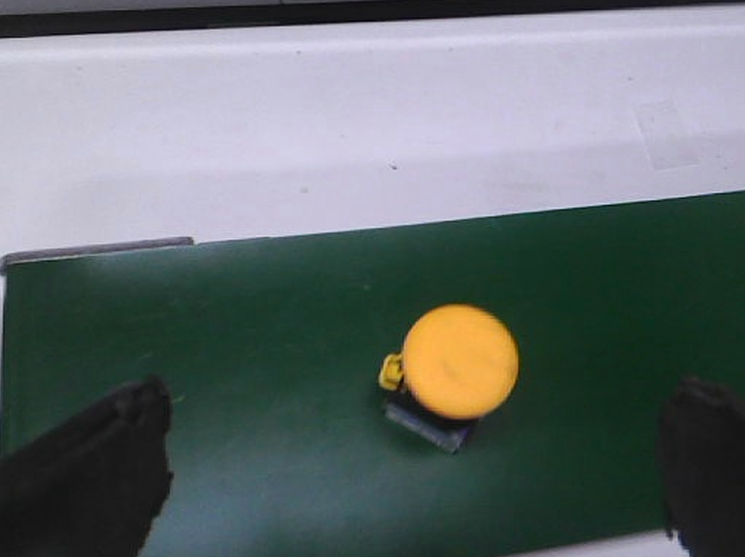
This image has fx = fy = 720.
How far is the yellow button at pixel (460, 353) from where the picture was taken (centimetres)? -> 25.6 centimetres
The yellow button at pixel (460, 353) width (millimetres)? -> 41 millimetres
